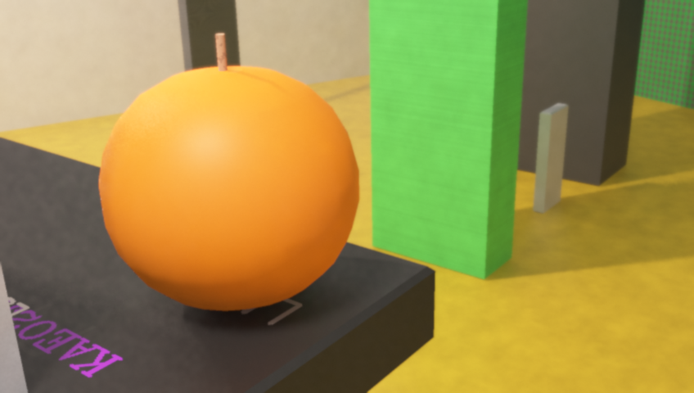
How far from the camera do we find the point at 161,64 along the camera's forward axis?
328.0cm

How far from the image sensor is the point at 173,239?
0.195 meters

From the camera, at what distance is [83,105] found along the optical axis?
10.372ft

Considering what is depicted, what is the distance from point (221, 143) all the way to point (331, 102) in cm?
316.9

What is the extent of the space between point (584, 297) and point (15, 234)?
1540 mm

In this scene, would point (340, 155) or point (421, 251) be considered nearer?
point (340, 155)

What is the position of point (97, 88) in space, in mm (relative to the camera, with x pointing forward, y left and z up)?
(3170, 1042, 453)

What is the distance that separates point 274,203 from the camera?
0.639 feet

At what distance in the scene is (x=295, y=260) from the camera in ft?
0.672

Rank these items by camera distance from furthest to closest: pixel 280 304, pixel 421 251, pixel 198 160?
1. pixel 421 251
2. pixel 280 304
3. pixel 198 160

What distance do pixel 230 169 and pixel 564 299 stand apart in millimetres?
1575

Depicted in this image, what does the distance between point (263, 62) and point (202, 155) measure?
340.8 cm

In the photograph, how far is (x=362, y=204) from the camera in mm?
2212

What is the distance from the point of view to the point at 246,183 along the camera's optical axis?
192 millimetres

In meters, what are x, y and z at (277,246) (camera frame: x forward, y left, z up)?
(0.199, 0.018, -0.013)

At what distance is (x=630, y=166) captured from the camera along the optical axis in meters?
2.464

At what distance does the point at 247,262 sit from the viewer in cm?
19.8

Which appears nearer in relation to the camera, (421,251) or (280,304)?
(280,304)

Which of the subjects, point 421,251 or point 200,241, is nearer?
point 200,241

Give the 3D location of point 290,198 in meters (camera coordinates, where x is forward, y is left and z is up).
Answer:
(0.197, 0.015, -0.001)

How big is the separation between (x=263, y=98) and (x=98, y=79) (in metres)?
3.161

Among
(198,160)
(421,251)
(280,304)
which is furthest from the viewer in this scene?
(421,251)
